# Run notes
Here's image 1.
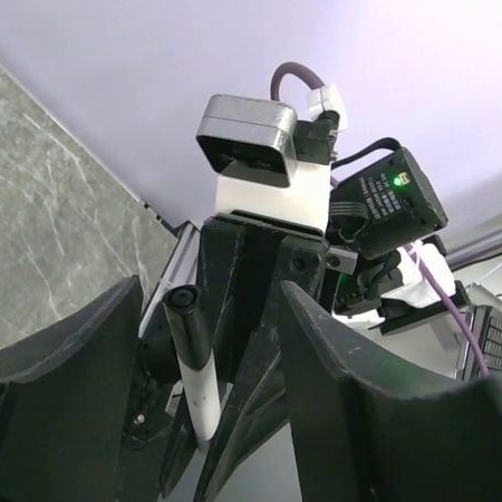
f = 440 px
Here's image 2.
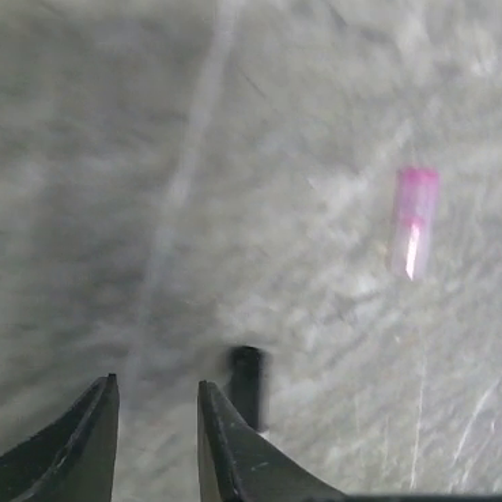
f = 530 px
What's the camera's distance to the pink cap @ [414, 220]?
The depth is 8.0 in.
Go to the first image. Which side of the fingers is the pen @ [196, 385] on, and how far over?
Maybe 0.2 in left.
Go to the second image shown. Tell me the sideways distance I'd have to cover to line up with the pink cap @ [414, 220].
Roughly 3.7 in right.
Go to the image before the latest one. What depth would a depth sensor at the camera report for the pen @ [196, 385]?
Around 6.4 in.
